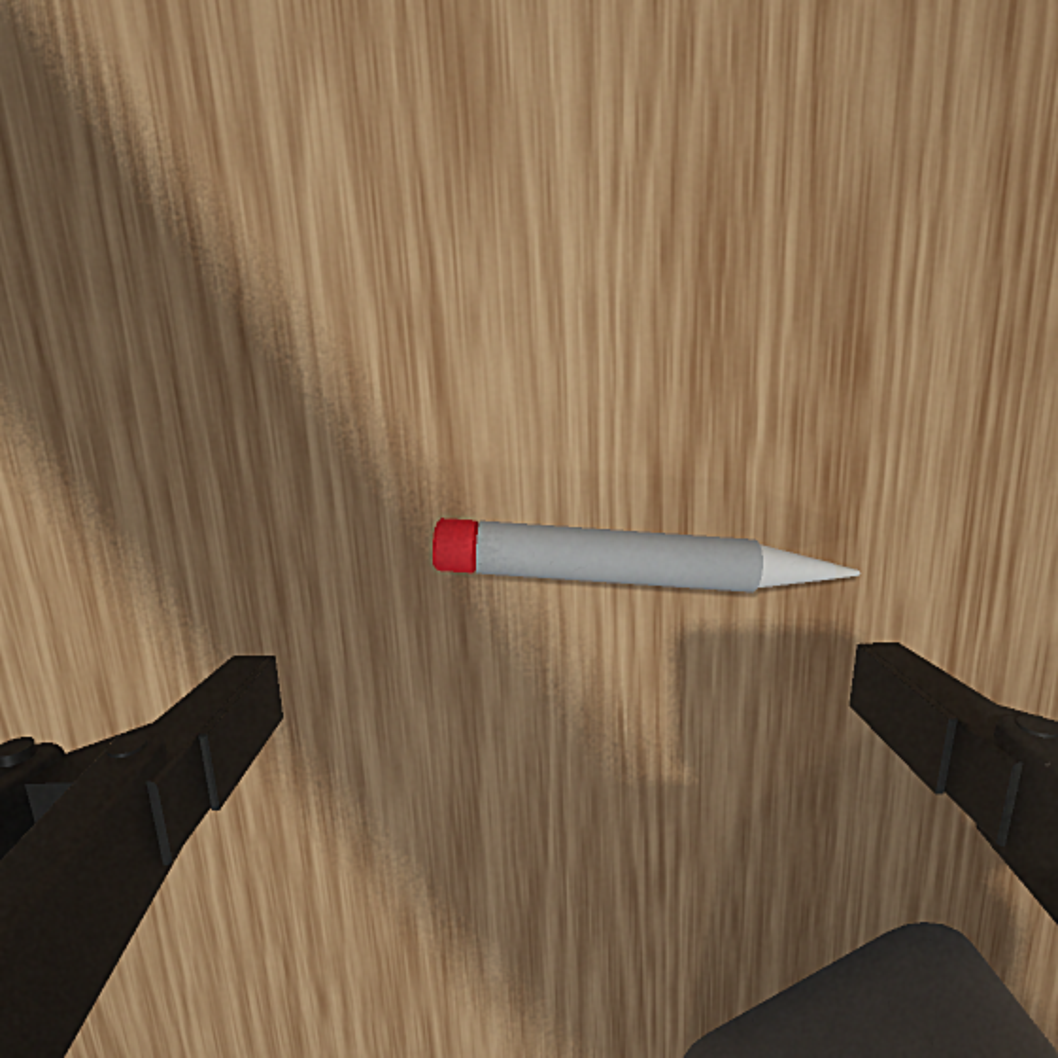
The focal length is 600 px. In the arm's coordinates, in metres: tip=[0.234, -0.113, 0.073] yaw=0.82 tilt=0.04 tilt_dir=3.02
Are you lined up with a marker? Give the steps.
Marker: pixel (620, 556)
Where the gripper would land: (557, 593)
Offset right in the picture ≈ 0.015 m
Offset up in the picture ≈ 0.014 m
Picture right, in the arm's axes = (cos(yaw), sin(yaw)) = (cos(0.82), sin(0.82)) = (0.682, 0.731)
Picture up, in the arm's axes = (-sin(yaw), cos(yaw)) = (-0.731, 0.682)
Move = offset right × picture right + offset up × picture up = 0.015 × (0.682, 0.731) + 0.014 × (-0.731, 0.682) = (0.000, 0.021) m
Goal = tip + move = (0.234, -0.113) + (0.000, 0.021) = (0.234, -0.092) m
Length of the move = √(0.000² + 0.021²) = 0.021 m
Lined up (within 0.02 m)? 0.021 ≥ 0.02, so no
